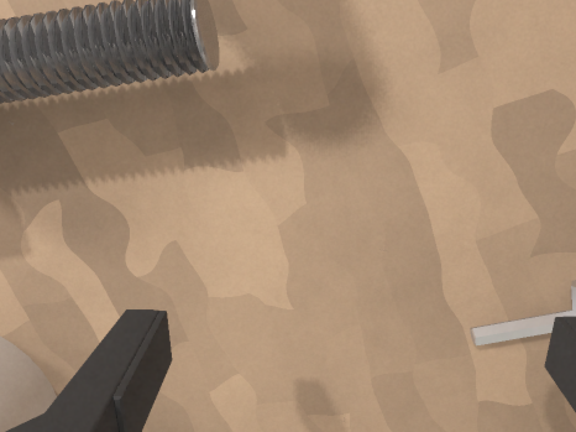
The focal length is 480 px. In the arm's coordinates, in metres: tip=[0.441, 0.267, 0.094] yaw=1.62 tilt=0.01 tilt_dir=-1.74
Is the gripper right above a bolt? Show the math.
Bolt: pixel (55, 56)
Going straight down, the gripper lands at: (344, 226)
Error right in the image ~ -0.070 m
Error up in the image ~ 0.055 m
Image right, in the arm's axes = (cos(yaw), sin(yaw)) = (cos(1.62), sin(1.62)) = (-0.049, 0.999)
Image up, in the arm's axes = (-sin(yaw), cos(yaw)) = (-0.999, -0.049)
Move = error right * image right + error up * image up = -0.070 * (-0.049, 0.999) + 0.055 * (-0.999, -0.049) = (-0.052, -0.073) m
Goal = tip + move = (0.441, 0.267) + (-0.052, -0.073) = (0.389, 0.194) m
Distance to move = sqrt((-0.052)**2 + (-0.073)**2) = 0.090 m
Lined up (within 0.02 m)? 0.090 >= 0.02, so no
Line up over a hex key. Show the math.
Hex key: pixel (537, 322)
Going straight down, the gripper lands at: (344, 226)
Error right in the image ~ 0.066 m
Error up in the image ~ -0.032 m
Image right, in the arm's axes = (cos(yaw), sin(yaw)) = (cos(1.62), sin(1.62)) = (-0.049, 0.999)
Image up, in the arm's axes = (-sin(yaw), cos(yaw)) = (-0.999, -0.049)
Move = error right * image right + error up * image up = 0.066 * (-0.049, 0.999) + (-0.032) * (-0.999, -0.049) = (0.029, 0.068) m
Goal = tip + move = (0.441, 0.267) + (0.029, 0.068) = (0.470, 0.335) m
Distance to move = sqrt(0.029**2 + 0.068**2) = 0.074 m
Already lined up (within 0.02 m)? 0.074 >= 0.02, so no
